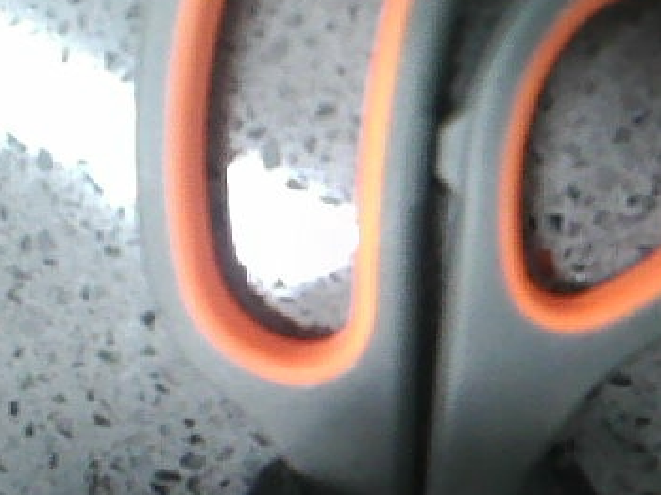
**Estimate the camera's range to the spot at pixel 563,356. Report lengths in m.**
0.108 m.

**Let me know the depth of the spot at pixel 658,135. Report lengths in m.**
0.112 m.

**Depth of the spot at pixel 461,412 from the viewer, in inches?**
4.3 in.

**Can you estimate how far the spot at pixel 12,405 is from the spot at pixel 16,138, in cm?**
3.5 cm.

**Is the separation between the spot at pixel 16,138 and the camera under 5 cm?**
No.

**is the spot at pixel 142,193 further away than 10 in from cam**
No.

